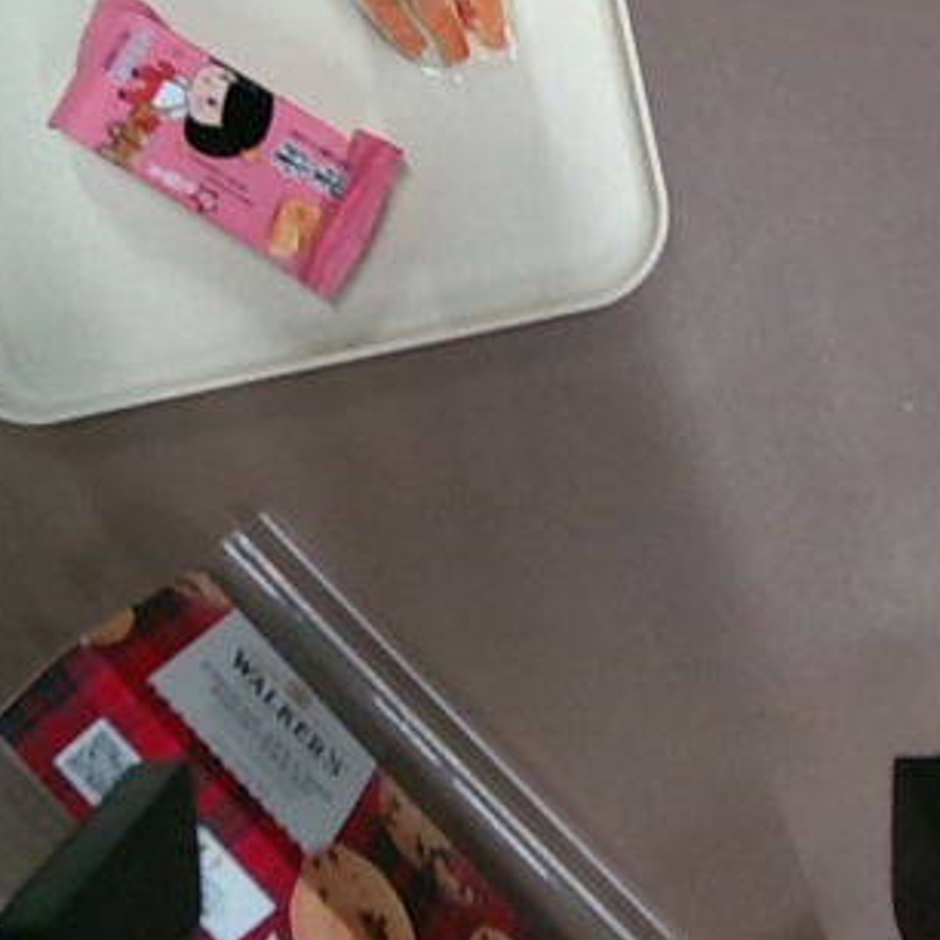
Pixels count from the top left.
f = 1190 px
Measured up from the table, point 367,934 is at 10.6 centimeters.
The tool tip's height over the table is 28.3 centimeters.
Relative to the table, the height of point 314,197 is 3.5 centimeters.
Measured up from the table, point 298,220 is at 3.5 centimeters.
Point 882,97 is 0.0 centimeters above the table.
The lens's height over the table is 43.5 centimeters.
